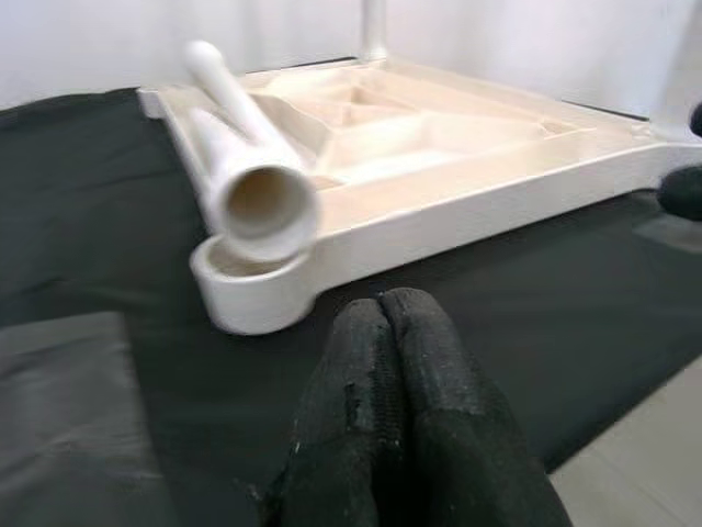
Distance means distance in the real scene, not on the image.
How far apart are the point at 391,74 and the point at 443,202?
0.35m

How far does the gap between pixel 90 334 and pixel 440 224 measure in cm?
18.8

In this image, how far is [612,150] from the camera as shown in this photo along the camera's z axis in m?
0.32

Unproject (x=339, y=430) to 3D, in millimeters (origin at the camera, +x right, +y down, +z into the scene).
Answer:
(-2, 22, 59)

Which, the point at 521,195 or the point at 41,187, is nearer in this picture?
the point at 521,195

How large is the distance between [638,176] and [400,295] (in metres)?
0.29

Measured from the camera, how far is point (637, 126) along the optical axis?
330 millimetres

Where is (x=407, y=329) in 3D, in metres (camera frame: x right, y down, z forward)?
(0.009, 0.012, 0.077)

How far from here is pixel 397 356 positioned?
0.07 metres

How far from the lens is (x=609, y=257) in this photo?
25.3 cm

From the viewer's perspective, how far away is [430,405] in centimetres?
6.3

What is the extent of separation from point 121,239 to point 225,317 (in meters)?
0.14

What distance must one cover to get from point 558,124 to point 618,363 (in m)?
0.21

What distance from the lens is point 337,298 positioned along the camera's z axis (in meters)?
0.22

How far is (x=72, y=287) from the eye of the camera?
0.25 metres

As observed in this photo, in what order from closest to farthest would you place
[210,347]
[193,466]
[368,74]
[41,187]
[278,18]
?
1. [193,466]
2. [210,347]
3. [41,187]
4. [368,74]
5. [278,18]

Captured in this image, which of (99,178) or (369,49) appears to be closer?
(99,178)

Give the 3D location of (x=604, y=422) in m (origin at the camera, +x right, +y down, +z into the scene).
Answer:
(0.099, 0.064, 0.176)

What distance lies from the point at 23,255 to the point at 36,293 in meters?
0.06

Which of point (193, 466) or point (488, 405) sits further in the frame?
point (193, 466)

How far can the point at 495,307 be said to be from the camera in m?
0.22

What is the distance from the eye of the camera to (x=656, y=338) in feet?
0.68

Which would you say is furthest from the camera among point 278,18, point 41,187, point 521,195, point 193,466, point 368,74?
point 278,18
